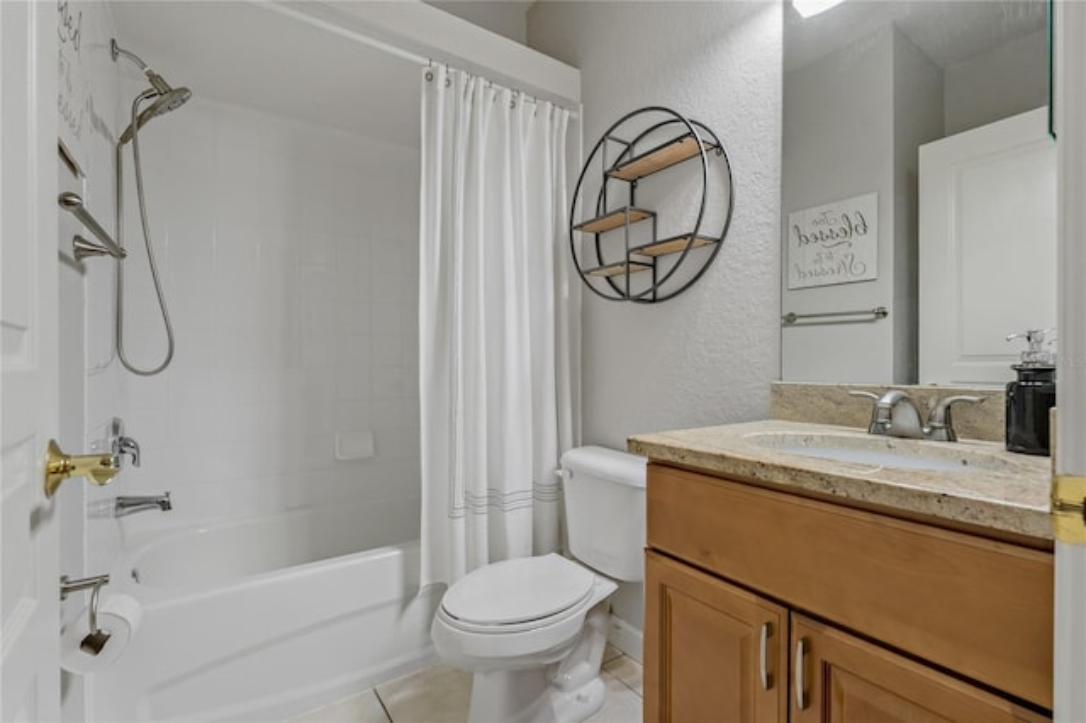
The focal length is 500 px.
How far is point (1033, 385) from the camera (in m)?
0.893
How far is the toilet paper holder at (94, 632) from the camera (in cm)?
84.3
